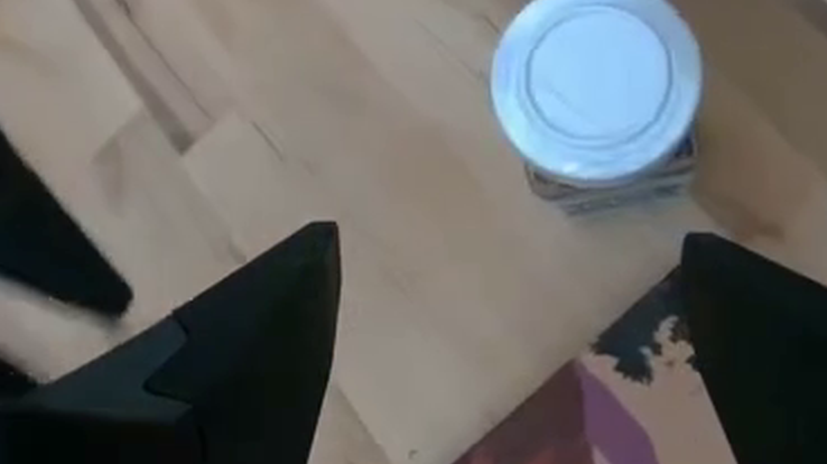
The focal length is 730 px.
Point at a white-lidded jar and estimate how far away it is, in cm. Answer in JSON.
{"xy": [595, 59], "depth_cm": 15.4}
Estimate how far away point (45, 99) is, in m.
0.327
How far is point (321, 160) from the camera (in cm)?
28.4
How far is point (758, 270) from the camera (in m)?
0.090
